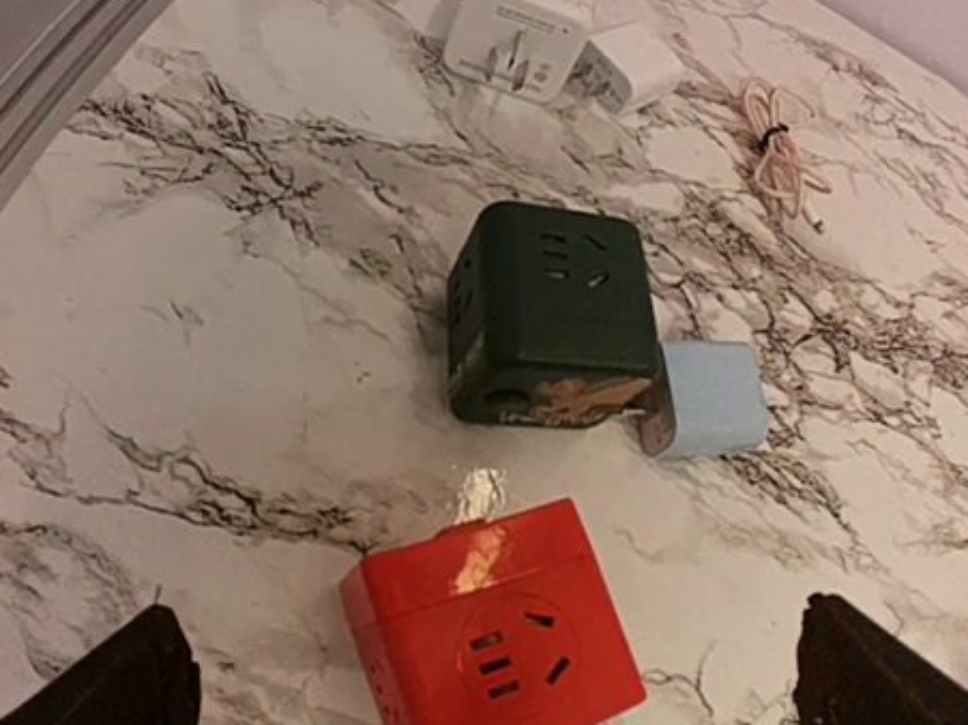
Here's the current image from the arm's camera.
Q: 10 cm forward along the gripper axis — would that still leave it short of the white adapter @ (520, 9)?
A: yes
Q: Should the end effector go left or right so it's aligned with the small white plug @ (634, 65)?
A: right
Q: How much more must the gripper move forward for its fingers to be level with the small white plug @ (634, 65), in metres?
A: 0.284 m
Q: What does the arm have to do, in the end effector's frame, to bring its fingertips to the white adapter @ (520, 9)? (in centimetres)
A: right by 1.2 cm, up by 6.7 cm, forward by 25.1 cm
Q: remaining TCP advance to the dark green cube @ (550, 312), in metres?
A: 0.127 m
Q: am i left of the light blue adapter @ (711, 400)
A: yes
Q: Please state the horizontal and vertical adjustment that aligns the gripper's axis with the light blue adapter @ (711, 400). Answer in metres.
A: right by 0.079 m, down by 0.057 m
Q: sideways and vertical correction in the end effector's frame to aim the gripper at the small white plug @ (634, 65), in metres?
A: right by 0.068 m, up by 0.040 m
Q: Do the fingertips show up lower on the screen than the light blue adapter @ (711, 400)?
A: yes
